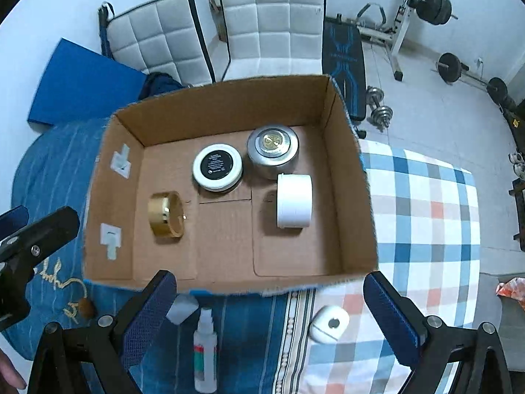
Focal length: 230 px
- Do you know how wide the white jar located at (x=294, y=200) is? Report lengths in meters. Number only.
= 0.037
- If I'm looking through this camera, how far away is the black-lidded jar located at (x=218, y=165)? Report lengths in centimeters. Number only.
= 28.9
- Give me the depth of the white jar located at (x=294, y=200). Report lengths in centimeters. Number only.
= 23.0
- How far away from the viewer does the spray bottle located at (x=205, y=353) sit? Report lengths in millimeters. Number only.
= 232
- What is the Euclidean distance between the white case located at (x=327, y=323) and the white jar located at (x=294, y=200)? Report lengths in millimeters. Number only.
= 162
